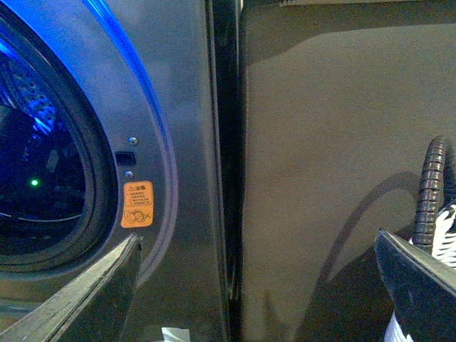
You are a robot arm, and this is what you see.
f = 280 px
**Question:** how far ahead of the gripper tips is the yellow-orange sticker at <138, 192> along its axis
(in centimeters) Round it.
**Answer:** 17 centimeters

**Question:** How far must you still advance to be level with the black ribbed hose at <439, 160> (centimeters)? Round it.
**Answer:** 8 centimeters

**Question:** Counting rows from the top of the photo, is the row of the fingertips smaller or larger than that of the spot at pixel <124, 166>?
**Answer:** larger

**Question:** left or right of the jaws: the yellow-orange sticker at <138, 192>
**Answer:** left

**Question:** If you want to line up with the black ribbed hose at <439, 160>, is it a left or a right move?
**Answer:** right

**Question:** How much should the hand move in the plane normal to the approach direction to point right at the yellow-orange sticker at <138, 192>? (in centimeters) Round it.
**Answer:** 10 centimeters left, 10 centimeters down

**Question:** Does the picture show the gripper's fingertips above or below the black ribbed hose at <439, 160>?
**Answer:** below

